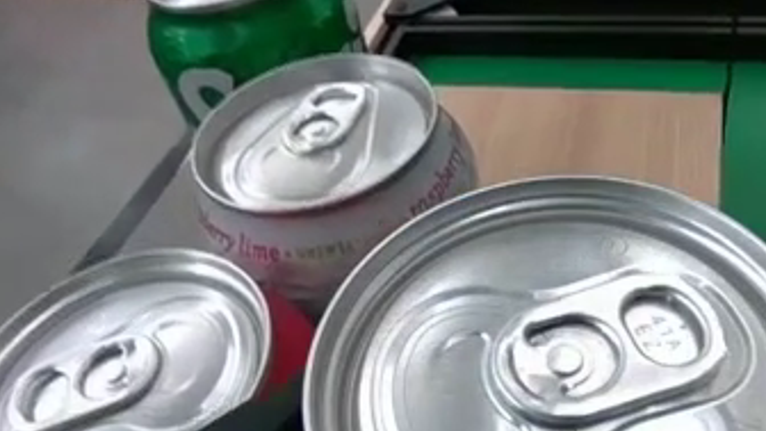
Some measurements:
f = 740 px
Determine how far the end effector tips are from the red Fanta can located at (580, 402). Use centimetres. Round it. 4 cm away.
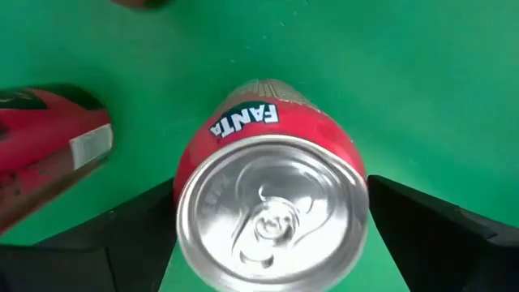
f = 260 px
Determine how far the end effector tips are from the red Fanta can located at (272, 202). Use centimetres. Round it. 3 cm away.
